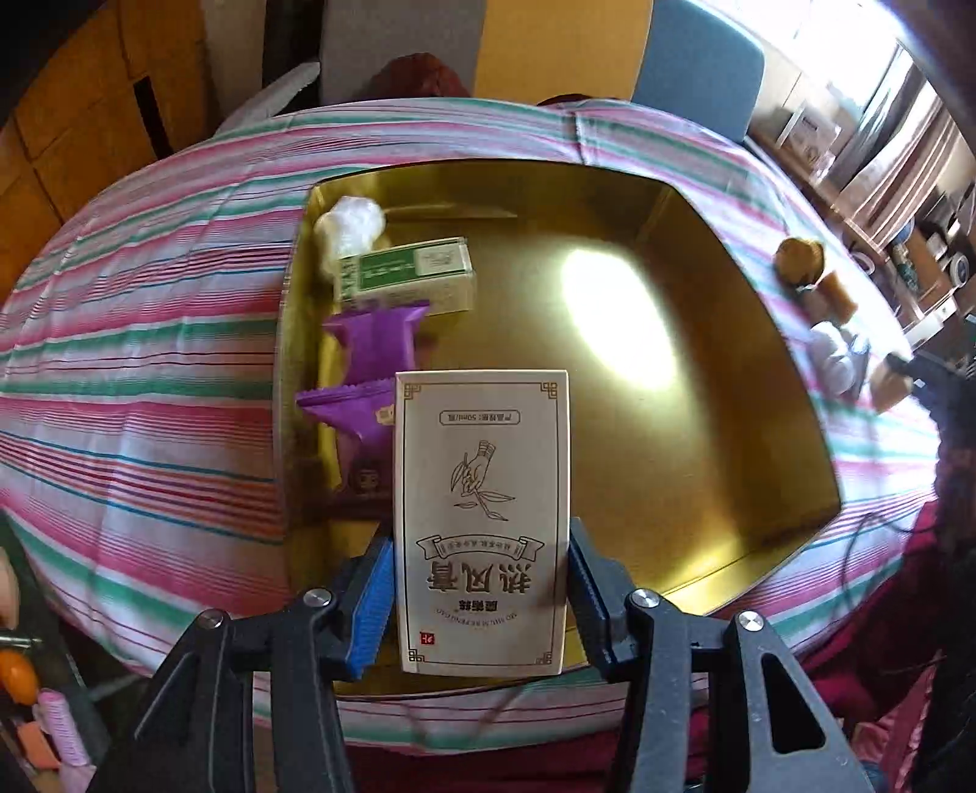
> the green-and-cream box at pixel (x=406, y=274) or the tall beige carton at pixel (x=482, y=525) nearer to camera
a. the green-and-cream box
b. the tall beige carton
b. the tall beige carton
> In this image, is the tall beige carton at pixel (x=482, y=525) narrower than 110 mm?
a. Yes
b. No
a. Yes
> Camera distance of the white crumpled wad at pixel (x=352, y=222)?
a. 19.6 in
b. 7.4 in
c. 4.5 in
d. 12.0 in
b. 7.4 in
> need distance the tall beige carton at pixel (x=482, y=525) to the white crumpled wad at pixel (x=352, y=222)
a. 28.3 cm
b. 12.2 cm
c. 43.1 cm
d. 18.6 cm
d. 18.6 cm
